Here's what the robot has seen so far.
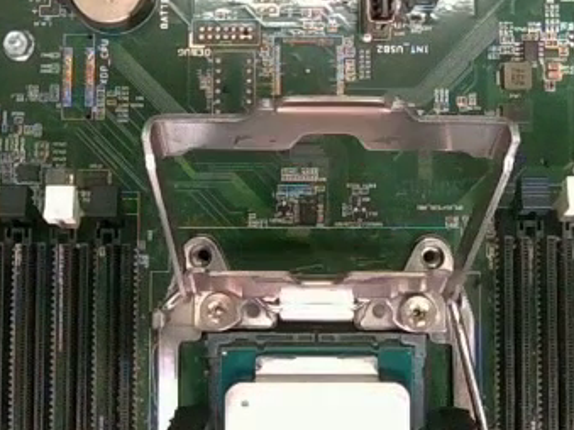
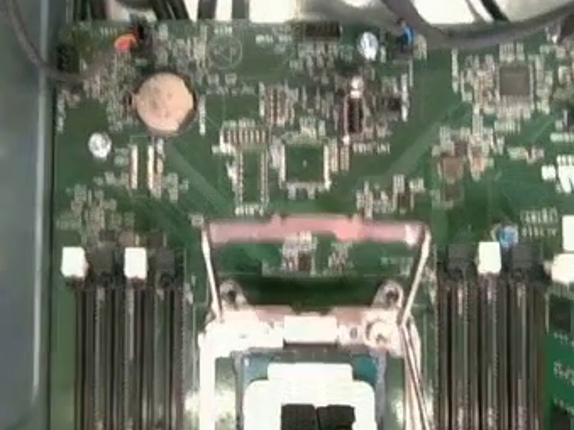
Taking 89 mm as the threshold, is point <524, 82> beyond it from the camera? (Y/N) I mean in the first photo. Y
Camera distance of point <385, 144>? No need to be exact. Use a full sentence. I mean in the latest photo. The camera is separated from point <385, 144> by 234 mm.
